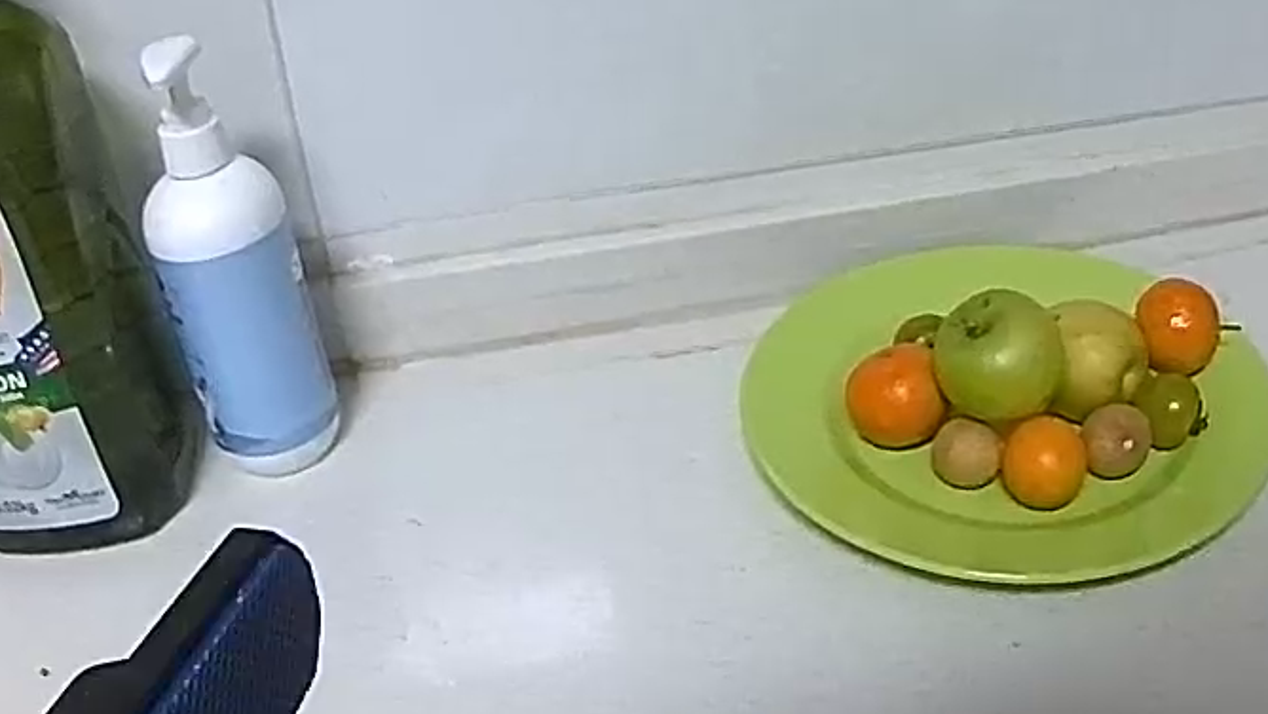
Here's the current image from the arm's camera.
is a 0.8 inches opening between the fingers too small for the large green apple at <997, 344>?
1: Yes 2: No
1
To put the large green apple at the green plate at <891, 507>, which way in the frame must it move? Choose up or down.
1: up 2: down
2
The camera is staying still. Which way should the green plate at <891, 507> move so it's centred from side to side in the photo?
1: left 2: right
1
